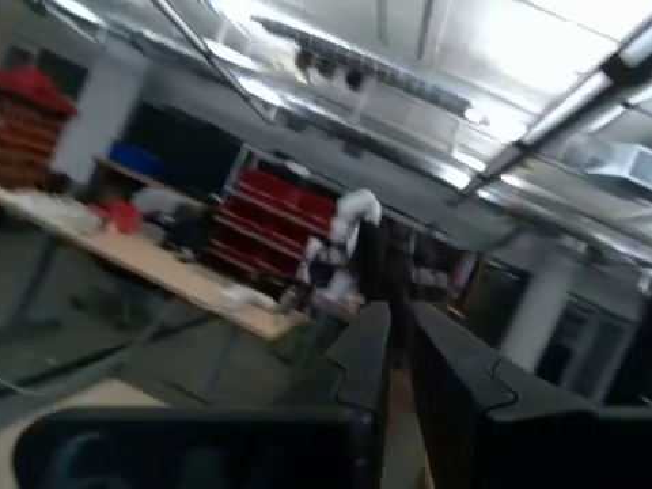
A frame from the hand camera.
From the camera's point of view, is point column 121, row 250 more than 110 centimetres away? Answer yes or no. Yes
